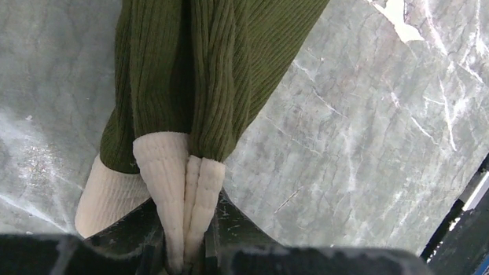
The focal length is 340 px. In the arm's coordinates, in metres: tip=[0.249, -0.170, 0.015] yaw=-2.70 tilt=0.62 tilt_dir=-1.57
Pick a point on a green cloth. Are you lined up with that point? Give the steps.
Green cloth: pixel (223, 6)
Where the gripper would land if lowered vertically: (190, 170)
Offset right in the image ≈ 0.001 m
Offset up in the image ≈ 0.069 m
Image right, in the arm's axes = (cos(yaw), sin(yaw)) = (cos(-2.70), sin(-2.70)) = (-0.904, -0.427)
Image up, in the arm's axes = (-sin(yaw), cos(yaw)) = (0.427, -0.904)
Move = offset right × image right + offset up × image up = 0.001 × (-0.904, -0.427) + 0.069 × (0.427, -0.904) = (0.029, -0.063) m
Goal = tip + move = (0.249, -0.170) + (0.029, -0.063) = (0.278, -0.233) m
Distance to move = √(0.029² + (-0.063)²) = 0.069 m
Lined up (within 0.02 m)? 0.069 ≥ 0.02, so no
